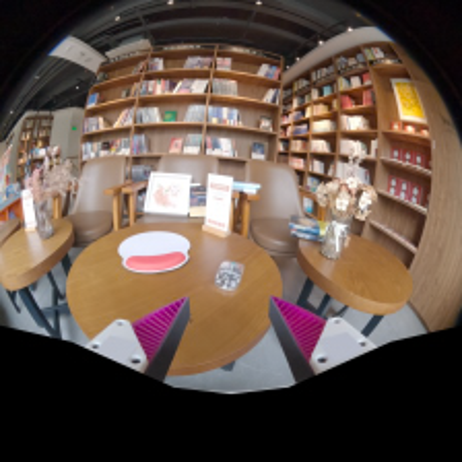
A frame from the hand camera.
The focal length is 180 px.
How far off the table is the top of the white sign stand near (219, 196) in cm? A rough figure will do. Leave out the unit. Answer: 20
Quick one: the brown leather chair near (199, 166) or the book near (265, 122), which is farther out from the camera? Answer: book
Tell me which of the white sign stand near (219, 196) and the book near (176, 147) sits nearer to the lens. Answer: white sign stand
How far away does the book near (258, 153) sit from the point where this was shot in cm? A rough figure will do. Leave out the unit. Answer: 215
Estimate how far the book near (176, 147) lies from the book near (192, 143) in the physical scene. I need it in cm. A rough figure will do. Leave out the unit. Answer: 32
